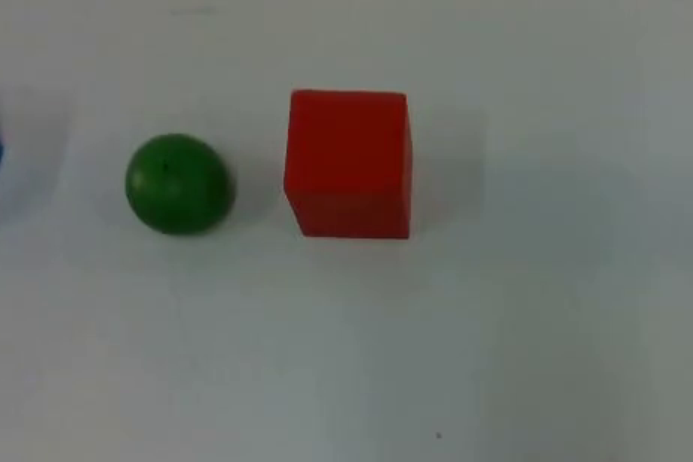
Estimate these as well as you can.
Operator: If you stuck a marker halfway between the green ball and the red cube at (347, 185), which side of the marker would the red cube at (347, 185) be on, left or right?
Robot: Right
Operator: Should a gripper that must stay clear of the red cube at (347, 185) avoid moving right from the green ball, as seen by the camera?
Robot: Yes
